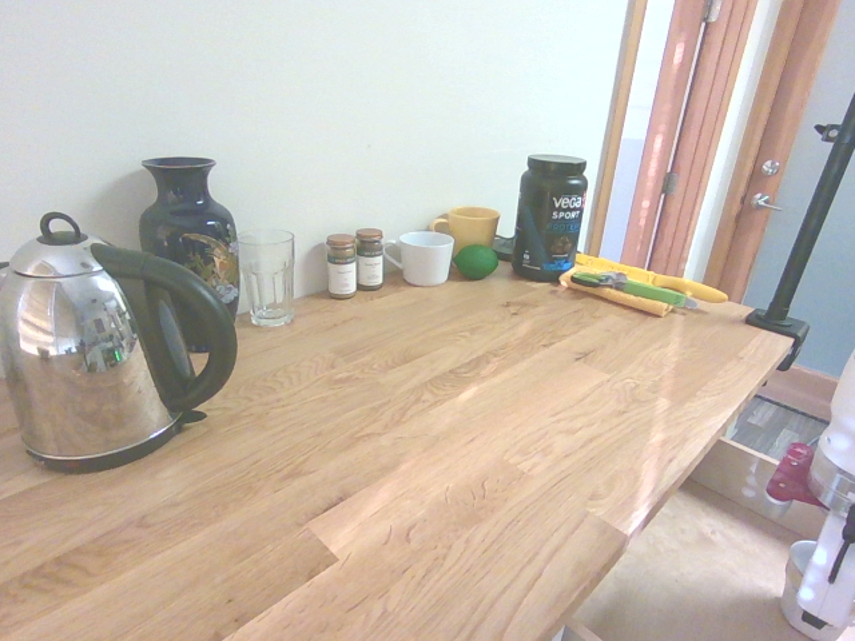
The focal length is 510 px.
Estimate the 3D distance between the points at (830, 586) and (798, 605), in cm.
4.1
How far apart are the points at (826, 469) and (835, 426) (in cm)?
4.3
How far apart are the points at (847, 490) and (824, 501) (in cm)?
2.8
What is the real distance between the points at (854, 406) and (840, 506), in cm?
9.9
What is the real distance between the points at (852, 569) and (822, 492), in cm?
7.0
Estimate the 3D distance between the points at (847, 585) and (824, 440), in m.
0.12
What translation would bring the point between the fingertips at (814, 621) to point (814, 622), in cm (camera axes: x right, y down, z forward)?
-0.6, -0.4, -0.8
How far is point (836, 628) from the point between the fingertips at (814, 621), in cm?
14.8
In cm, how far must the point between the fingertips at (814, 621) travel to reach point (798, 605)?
14.9
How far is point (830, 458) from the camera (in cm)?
46.9
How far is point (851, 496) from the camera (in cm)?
45.5
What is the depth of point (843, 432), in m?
0.45
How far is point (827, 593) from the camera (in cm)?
44.3
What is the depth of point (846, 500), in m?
0.46
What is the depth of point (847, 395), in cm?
44.5
